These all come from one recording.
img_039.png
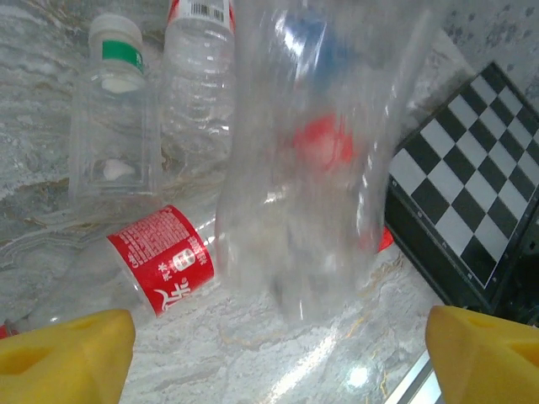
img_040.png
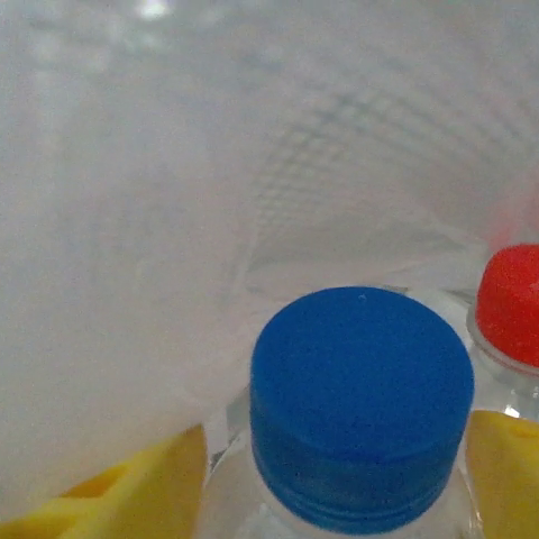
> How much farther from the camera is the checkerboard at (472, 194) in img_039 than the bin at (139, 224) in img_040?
86 mm.
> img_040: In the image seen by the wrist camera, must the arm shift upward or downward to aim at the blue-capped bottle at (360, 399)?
Up.
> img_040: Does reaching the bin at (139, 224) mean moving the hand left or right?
Left.
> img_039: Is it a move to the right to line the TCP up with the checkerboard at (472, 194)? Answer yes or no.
Yes.
